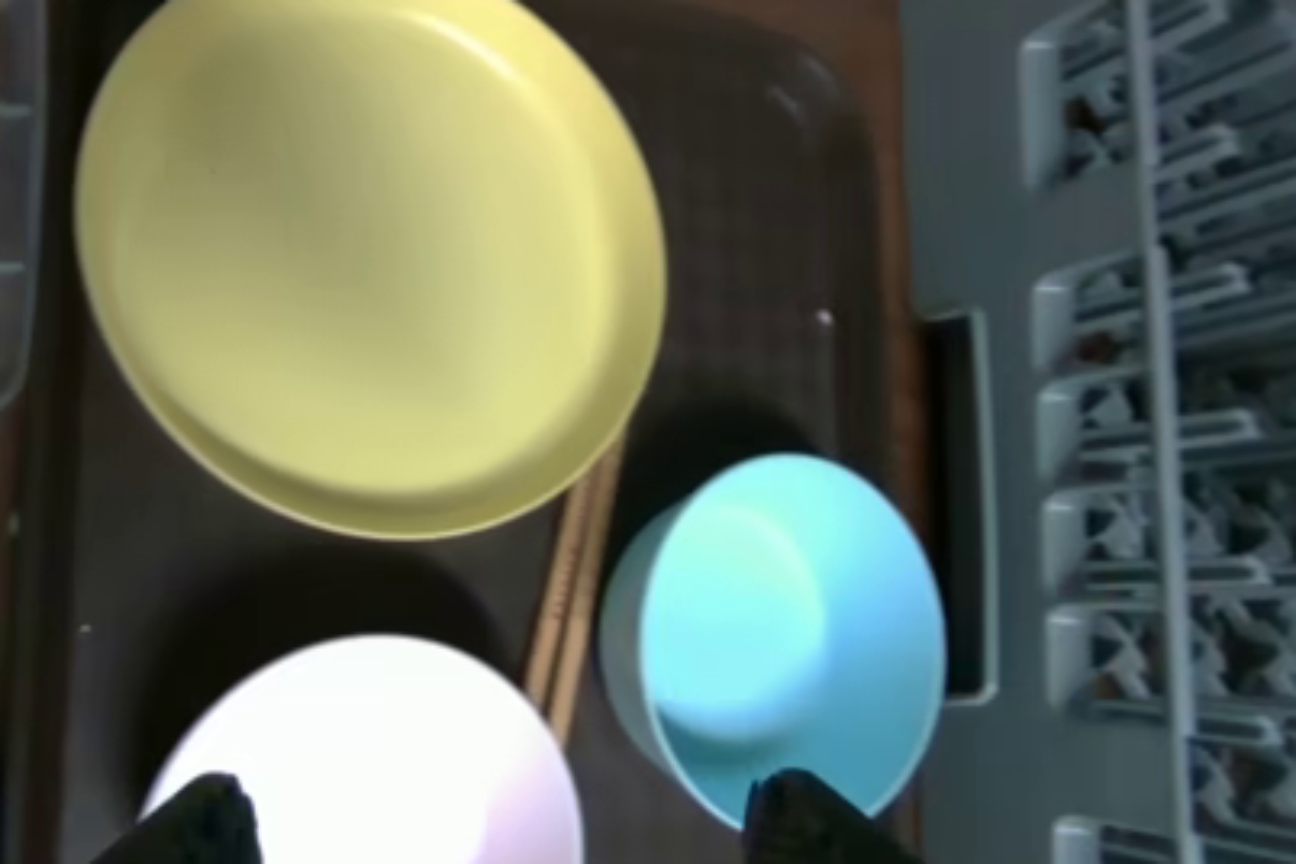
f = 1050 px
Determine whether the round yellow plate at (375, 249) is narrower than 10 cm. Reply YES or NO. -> NO
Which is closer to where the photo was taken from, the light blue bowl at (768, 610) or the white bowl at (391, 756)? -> the white bowl
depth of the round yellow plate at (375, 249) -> 33.1 cm
